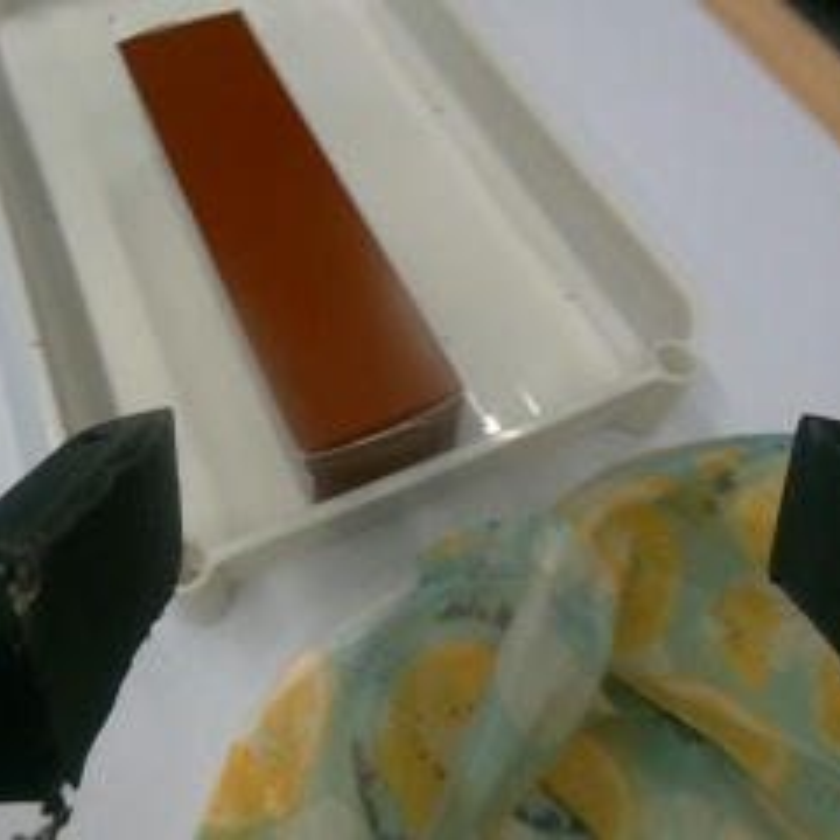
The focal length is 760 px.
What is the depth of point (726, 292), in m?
0.31
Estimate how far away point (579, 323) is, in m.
0.29
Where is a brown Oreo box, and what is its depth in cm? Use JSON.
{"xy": [358, 376], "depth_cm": 20.8}
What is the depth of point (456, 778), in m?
0.14
